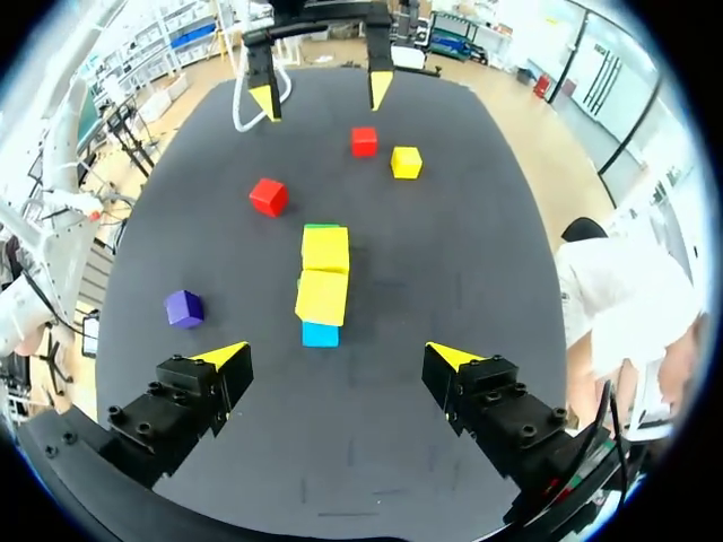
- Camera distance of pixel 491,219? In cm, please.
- 27.6 centimeters
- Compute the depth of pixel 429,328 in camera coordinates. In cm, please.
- 22.5 centimeters
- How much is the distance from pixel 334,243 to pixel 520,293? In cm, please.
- 24.2 centimeters
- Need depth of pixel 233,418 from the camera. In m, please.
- 0.184 meters
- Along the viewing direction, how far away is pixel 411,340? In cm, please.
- 22.0 centimeters
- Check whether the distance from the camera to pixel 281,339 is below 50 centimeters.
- Yes
